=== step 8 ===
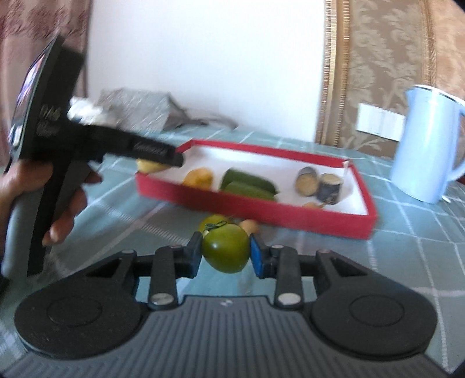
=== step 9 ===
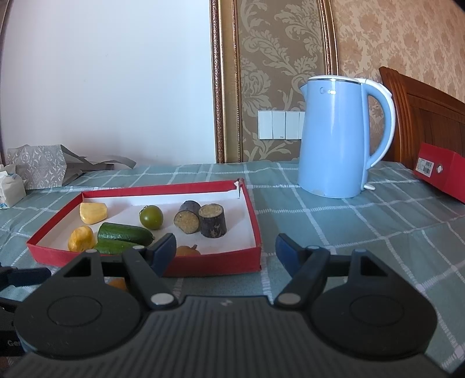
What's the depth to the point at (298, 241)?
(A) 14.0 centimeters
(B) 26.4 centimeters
(B) 26.4 centimeters
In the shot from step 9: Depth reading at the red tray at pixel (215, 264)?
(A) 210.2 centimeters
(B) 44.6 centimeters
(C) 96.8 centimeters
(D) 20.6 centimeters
(D) 20.6 centimeters
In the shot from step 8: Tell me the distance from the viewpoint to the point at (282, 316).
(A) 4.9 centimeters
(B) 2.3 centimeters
(A) 4.9 centimeters
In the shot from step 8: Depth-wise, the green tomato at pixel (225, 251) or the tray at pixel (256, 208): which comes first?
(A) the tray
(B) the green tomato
(B) the green tomato
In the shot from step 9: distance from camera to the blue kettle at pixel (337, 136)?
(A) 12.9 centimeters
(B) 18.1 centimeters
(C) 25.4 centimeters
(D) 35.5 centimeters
(D) 35.5 centimeters
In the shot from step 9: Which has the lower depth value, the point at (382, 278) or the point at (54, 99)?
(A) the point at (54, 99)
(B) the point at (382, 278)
(B) the point at (382, 278)
